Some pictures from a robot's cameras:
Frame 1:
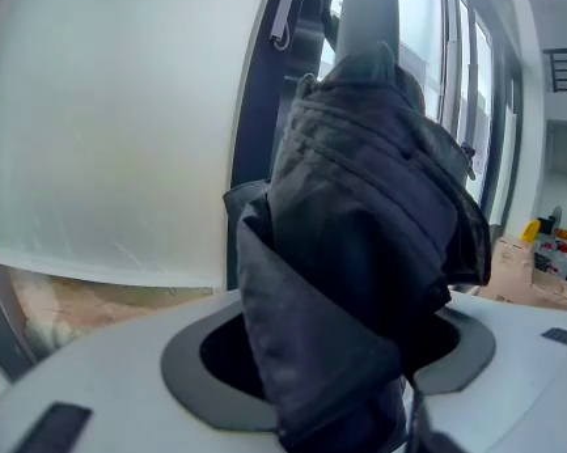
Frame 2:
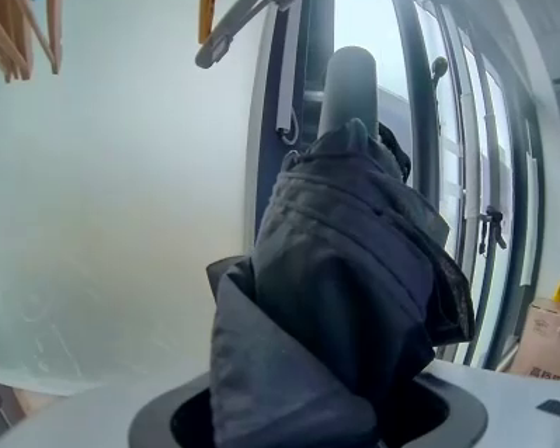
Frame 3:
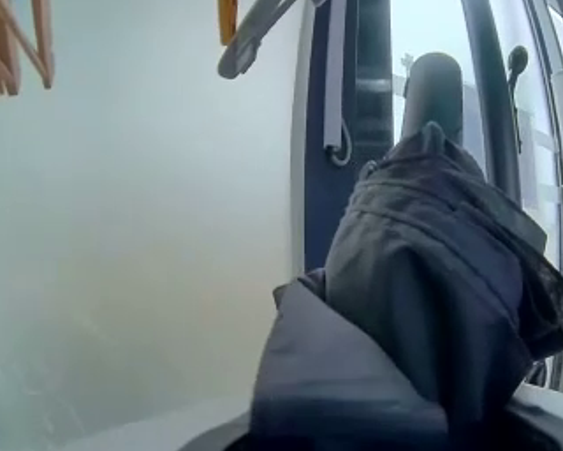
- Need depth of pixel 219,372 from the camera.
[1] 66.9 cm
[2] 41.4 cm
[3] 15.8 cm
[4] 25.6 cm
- 2
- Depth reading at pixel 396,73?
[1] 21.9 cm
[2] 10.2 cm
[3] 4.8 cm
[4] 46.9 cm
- 4
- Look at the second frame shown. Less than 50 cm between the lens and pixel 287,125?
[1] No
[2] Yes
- 2
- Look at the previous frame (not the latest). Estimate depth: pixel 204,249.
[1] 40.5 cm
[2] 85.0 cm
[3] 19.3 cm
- 1
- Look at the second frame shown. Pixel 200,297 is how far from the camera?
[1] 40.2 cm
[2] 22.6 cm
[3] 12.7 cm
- 1
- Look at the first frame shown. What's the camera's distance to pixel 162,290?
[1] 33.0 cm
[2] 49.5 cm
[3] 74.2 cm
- 2
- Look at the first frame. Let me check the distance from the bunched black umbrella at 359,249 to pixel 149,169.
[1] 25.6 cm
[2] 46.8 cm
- 2
